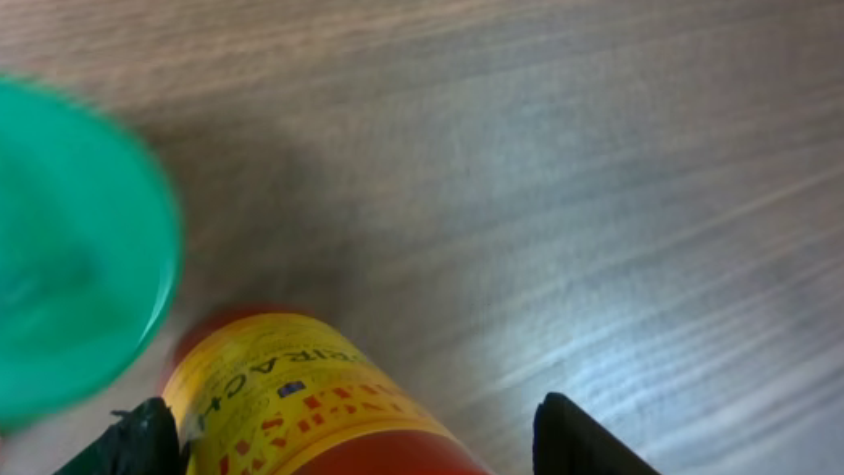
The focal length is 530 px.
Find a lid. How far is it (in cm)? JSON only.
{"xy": [16, 228], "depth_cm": 9.6}
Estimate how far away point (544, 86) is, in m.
0.229
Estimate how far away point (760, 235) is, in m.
0.282
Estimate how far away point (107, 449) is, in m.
0.074
